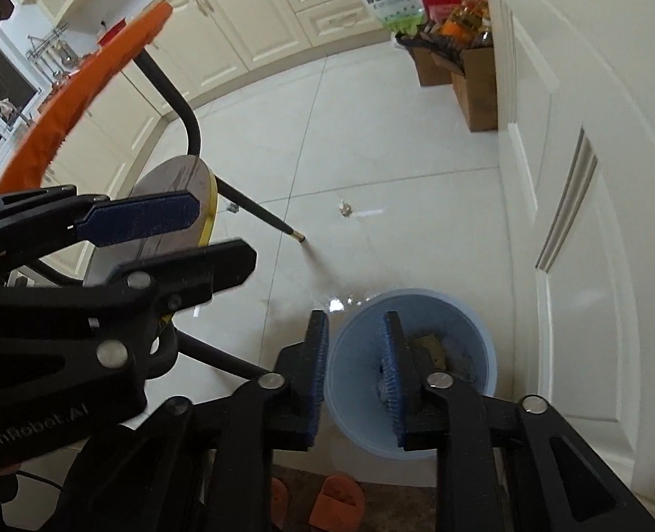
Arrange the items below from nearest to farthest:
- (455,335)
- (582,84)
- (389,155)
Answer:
1. (582,84)
2. (455,335)
3. (389,155)

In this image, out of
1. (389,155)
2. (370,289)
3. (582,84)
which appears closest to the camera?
(582,84)

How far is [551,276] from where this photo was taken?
13.27 inches

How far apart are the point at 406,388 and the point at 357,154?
3.273ft

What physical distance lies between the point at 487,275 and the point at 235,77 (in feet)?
5.628

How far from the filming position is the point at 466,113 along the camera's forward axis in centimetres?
81.6

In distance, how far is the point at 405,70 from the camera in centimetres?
109.5

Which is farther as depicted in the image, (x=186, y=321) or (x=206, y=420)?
(x=186, y=321)

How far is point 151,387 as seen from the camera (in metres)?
0.947

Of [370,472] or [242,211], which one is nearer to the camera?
[370,472]

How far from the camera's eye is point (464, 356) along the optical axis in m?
0.532

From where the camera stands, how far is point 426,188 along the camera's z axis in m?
0.832

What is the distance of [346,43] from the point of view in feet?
4.296

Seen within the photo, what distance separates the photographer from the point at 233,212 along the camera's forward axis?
1105 millimetres

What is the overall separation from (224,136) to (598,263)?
1556 millimetres

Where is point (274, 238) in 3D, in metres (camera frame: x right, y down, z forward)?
(-0.166, -0.084, 0.977)

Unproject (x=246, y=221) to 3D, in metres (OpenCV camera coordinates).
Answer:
(-0.284, -0.152, 1.065)

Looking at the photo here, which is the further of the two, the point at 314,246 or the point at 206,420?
the point at 314,246

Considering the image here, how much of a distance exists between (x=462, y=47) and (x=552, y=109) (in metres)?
0.560

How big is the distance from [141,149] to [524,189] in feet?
6.804

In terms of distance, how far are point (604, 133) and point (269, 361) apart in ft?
2.745

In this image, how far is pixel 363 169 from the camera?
37.44 inches

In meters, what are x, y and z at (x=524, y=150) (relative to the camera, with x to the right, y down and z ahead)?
(0.345, -0.199, 0.445)
